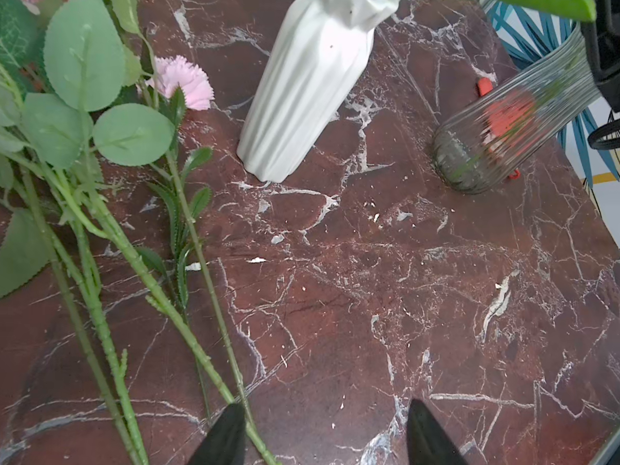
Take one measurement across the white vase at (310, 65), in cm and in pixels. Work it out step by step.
Actual span ~ 5.8 cm
Edge pixels: (273, 46), (352, 87)
Span in the image = sqrt((352 - 273)**2 + (87 - 46)**2) = 89 px
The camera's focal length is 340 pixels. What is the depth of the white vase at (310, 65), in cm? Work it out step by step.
Distance = focal length * actual span / span in the image = 340 * 5.8 / 89 = 22.2 cm
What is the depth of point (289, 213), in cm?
32.9
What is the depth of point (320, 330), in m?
0.297
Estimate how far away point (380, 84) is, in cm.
47.2
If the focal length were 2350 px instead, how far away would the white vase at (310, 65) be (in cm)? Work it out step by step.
Distance = focal length * actual span / span in the image = 2350 * 5.8 / 89 = 153.1 cm
